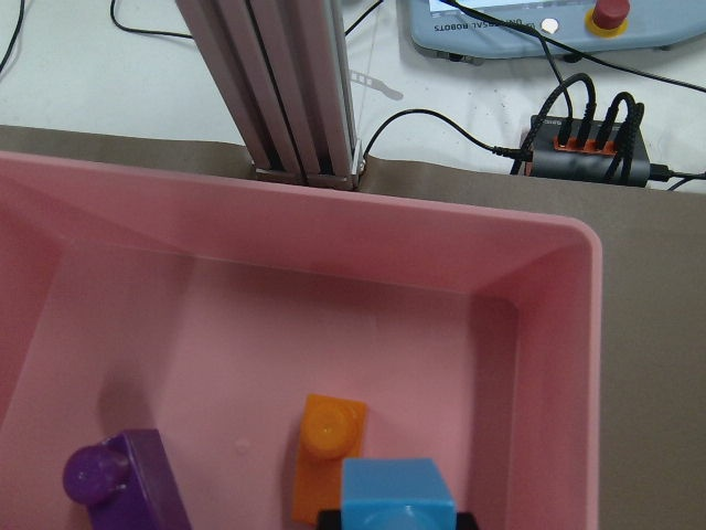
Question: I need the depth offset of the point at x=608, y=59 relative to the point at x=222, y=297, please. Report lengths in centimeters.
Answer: 15.8

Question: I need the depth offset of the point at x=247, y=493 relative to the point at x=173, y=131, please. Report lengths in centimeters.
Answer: -21.6

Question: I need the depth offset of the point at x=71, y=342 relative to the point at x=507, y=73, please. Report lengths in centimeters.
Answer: -17.2

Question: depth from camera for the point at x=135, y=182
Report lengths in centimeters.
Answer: 24.9

